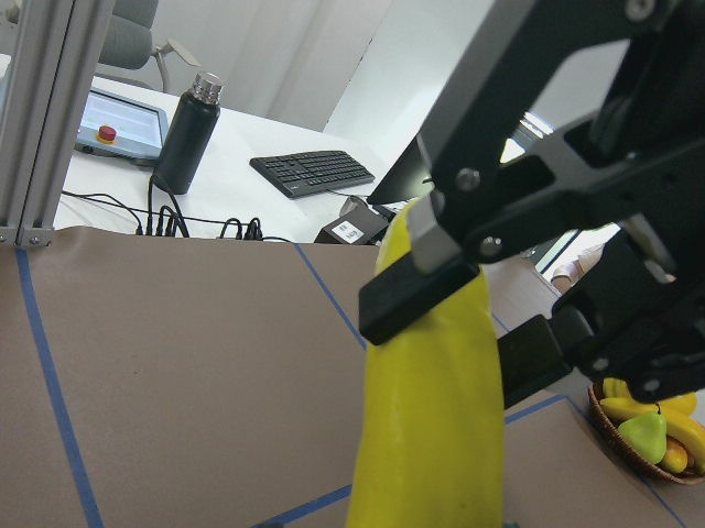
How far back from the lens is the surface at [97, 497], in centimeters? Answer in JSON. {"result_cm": 40.4}
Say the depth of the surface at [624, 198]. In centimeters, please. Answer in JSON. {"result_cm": 13.1}
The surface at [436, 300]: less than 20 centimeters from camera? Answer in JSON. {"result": true}
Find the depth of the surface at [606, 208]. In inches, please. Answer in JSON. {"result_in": 5.2}
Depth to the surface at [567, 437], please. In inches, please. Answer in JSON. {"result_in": 32.3}
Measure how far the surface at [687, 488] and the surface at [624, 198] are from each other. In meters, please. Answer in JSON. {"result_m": 0.997}
